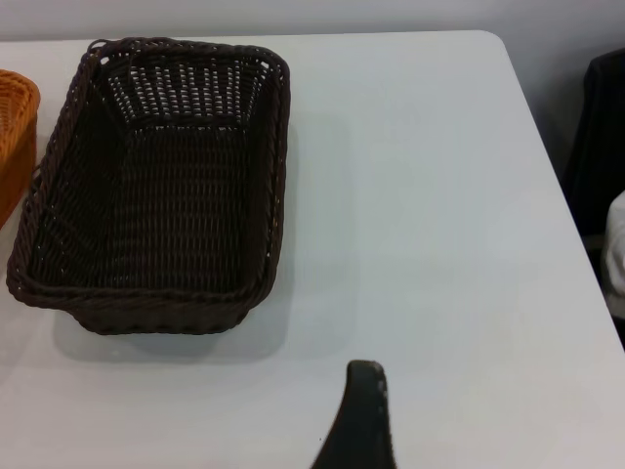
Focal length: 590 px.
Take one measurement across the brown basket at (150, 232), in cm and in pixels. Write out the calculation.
Real size ≈ 20.6 cm
Edge pixels: (37, 177), (283, 200)
Size in the image = sqrt((283 - 37)^2 + (200 - 177)^2) = 247 px
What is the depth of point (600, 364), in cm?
50.5
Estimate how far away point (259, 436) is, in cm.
46.7
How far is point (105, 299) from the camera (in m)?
0.437
